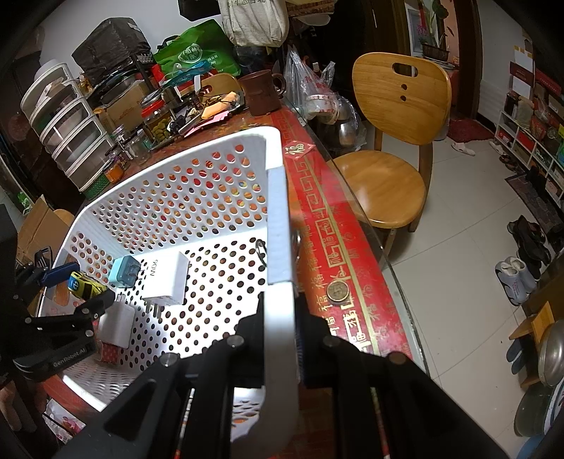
- Tell me the distance from the viewpoint to the point at <369, 359>. [inches] Return JSON.
- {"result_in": 2.7}
- Assess if the point at <241, 275> is at a larger distance from the camera than the point at <220, 369>. Return JSON.
- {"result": true}
- Find the depth of the point at <245, 267>. [inches] Return JSON.
- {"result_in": 8.9}
- Is the camera closer to the point at <129, 310> than to the point at <425, 125>? Return JSON.
- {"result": true}
- Compute the depth of the point at <292, 360> in camera coordinates. [inches] Return JSON.
- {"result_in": 2.7}
